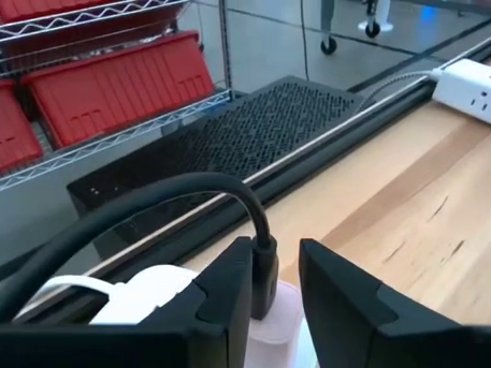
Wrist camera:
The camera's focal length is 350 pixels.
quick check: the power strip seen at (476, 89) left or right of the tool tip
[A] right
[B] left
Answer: [A]
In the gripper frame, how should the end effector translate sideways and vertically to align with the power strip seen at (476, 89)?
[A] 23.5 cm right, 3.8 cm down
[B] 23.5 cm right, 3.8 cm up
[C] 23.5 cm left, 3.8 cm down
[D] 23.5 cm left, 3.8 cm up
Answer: [B]
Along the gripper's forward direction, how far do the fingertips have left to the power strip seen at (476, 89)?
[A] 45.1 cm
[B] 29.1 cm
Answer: [B]
